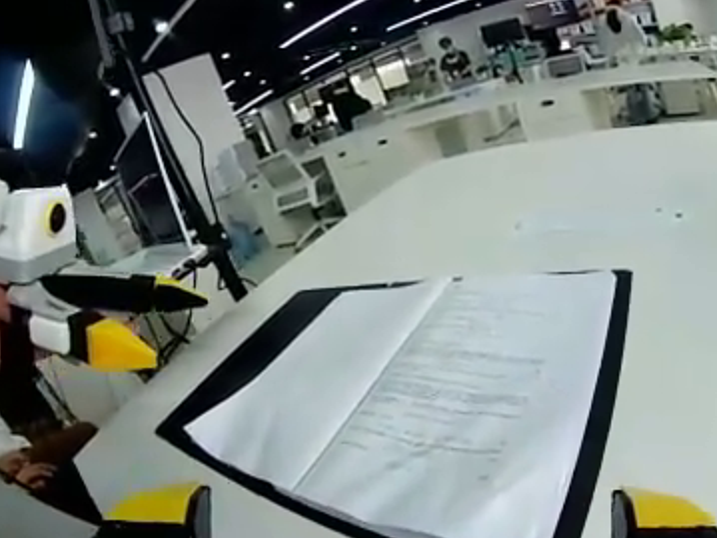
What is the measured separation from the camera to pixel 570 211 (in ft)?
1.784

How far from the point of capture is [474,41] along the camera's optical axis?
5220 mm

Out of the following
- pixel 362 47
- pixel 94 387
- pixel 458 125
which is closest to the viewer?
pixel 94 387

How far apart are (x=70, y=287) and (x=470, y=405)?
1.072 ft

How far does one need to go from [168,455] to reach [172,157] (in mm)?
573

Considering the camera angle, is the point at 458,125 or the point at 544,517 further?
the point at 458,125

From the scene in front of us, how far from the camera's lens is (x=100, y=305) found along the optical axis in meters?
0.299

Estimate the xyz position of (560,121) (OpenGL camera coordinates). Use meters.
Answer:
(1.099, 0.859, -2.079)

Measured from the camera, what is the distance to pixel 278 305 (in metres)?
0.666

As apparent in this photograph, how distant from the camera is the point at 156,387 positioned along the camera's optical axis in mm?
589

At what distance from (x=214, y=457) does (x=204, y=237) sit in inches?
20.41

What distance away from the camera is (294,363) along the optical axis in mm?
469

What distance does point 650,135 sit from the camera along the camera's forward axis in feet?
2.433

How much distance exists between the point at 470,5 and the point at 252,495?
668.5cm

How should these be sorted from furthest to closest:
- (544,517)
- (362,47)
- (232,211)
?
(362,47), (232,211), (544,517)

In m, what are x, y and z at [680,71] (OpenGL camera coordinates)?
(1.786, 1.221, -1.718)

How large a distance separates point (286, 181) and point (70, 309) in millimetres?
3407

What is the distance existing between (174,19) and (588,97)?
3.664 m

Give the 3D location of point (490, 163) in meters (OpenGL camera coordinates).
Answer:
(0.312, 0.262, -0.968)

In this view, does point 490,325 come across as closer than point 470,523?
No

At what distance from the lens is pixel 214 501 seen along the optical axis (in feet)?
1.031

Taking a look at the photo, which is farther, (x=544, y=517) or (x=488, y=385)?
(x=488, y=385)

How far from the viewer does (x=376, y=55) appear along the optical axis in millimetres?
5441
